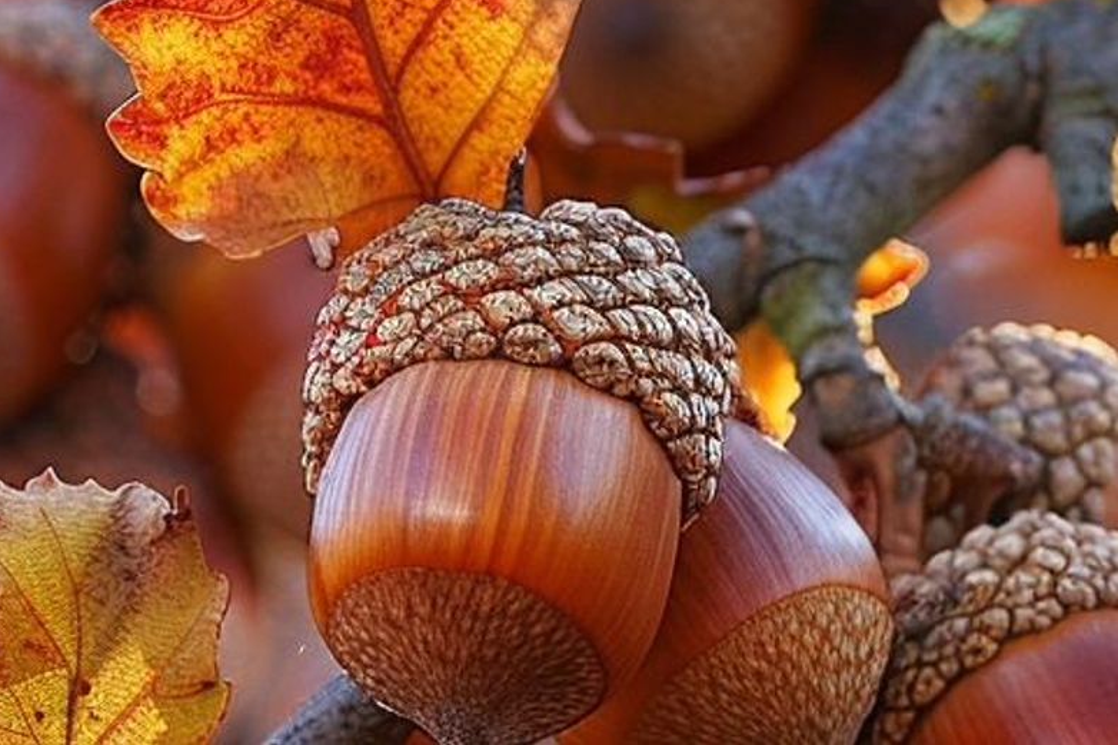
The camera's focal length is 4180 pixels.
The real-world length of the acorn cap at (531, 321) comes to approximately 1.8 centimeters.
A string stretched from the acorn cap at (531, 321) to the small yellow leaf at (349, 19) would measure 1.8 centimeters.
